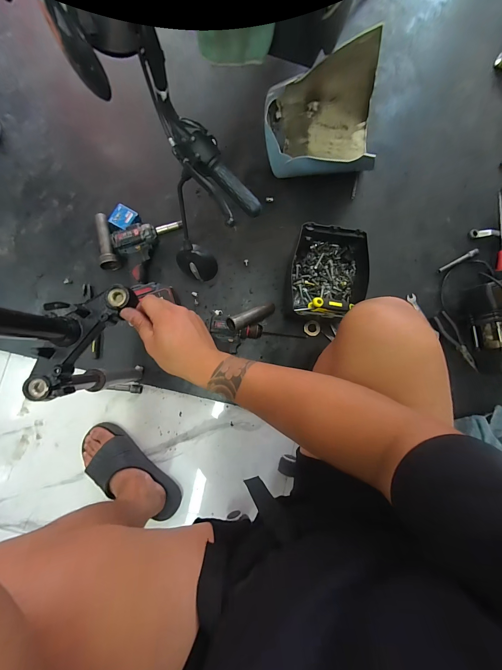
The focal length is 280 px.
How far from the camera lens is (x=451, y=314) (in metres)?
0.802

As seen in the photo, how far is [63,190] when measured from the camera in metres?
0.806

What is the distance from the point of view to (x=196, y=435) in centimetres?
75.1

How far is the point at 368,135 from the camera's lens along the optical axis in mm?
846

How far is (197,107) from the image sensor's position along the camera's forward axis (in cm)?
80.6

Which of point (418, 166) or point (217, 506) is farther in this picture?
point (418, 166)

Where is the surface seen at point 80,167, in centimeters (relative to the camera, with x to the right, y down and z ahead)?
(-50.3, -49.2, 81.8)

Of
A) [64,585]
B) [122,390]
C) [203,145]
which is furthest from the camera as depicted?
[122,390]

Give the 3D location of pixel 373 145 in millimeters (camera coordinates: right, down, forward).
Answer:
(371, -570, 837)

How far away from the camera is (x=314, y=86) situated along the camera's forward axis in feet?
2.347

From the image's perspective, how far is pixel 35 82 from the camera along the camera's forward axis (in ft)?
2.691

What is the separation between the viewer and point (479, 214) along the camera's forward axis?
0.836m

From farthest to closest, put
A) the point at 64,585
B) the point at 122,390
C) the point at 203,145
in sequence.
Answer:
1. the point at 122,390
2. the point at 203,145
3. the point at 64,585

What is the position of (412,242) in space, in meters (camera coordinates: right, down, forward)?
(0.479, -0.275, 0.823)

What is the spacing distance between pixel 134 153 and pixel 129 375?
0.642 metres

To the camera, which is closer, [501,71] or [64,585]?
[64,585]

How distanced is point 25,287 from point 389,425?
93.9 centimetres

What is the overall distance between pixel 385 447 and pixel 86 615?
31.4 cm

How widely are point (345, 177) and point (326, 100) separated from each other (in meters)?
0.199

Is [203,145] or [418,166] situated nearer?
[203,145]

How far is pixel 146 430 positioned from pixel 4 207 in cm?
74.8

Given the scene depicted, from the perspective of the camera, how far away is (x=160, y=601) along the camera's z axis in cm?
30.2

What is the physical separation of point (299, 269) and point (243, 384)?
1.479 ft
